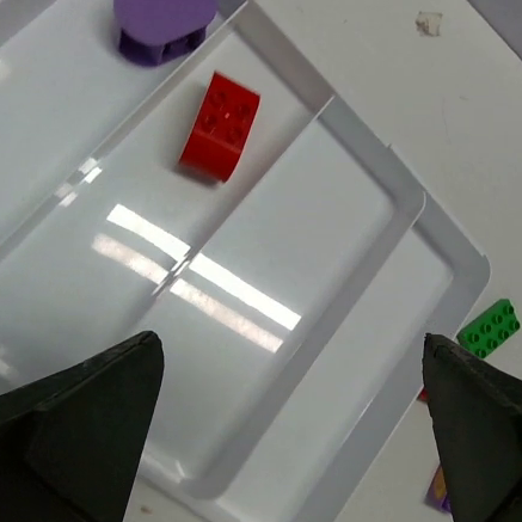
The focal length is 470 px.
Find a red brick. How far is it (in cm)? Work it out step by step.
Pixel: (220, 124)
Edges: (203, 174), (238, 85)
Apparent span = √((238 − 203)² + (174 − 85)²) = 96 px
True span ≈ 5.9 cm
Depth = focal length × true span / apparent span = 470 × 5.9 / 96 = 28.9 cm
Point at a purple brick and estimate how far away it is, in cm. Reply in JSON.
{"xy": [164, 26], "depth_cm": 27.4}
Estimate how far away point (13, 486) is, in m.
0.075
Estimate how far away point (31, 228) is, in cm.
27.1
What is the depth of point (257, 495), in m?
0.330
